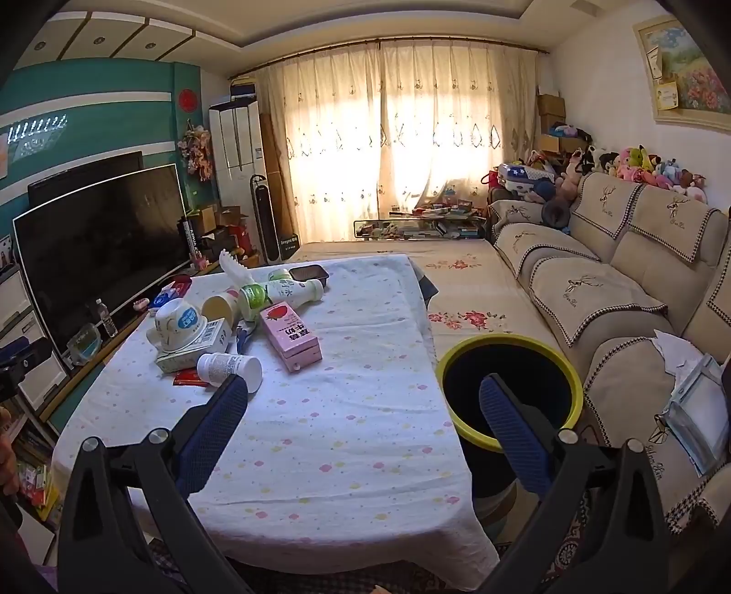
Q: In three-dimensional space, how far apart are the spot at pixel (387, 156) and the spot at pixel (200, 342)? Tell me briefly.
A: Estimated: 2.78 m.
Q: What is the depth value of the spot at pixel (207, 211)? Tell me briefly.
A: That's 2.00 m.
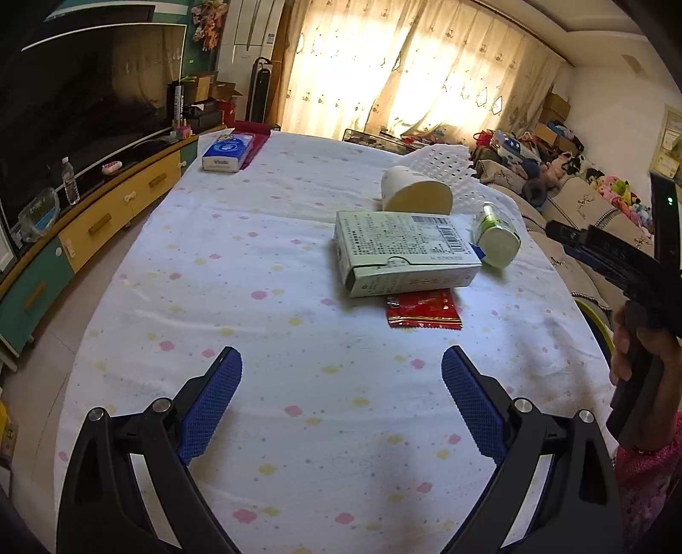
Q: In three-dimensional space, how far apart are the spot at pixel (434, 296) and the spot at pixel (186, 179)? Tell me briefly.
A: Estimated: 0.32 m.
Q: What is the depth value of the spot at pixel (378, 333)? Tell me briefly.
A: That's 0.18 m.
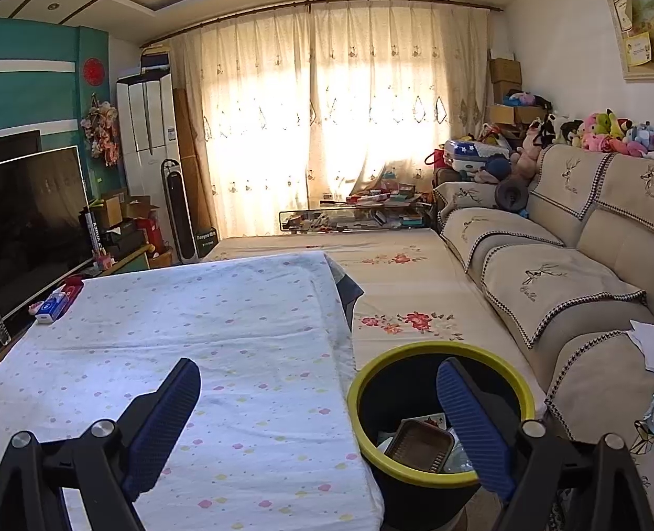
Q: In three-dimensional space, how far apart are the spot at pixel (457, 395) and the spot at pixel (90, 214)? Tell me briefly.
A: Estimated: 2.40 m.
Q: What is the depth value of the spot at pixel (199, 133)? Tell me briefly.
A: That's 2.76 m.
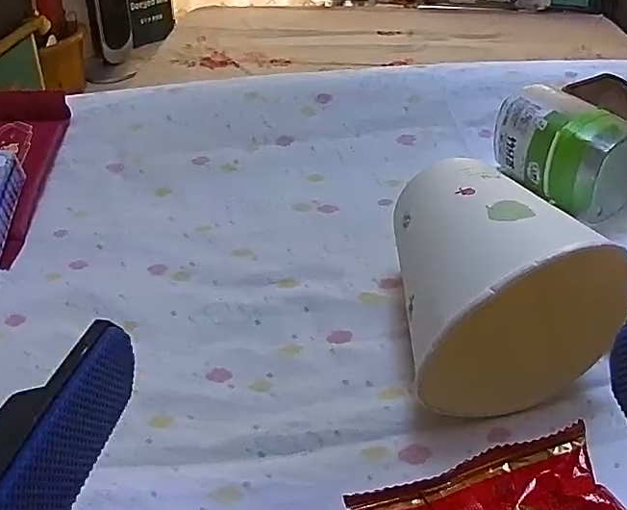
Q: In three-dimensional space, how far apart are the spot at pixel (359, 211) and the spot at pixel (185, 43)? Tell me briefly.
A: Estimated: 1.93 m.
Q: What is the depth value of the spot at pixel (359, 211)? Tell me briefly.
A: That's 0.29 m.
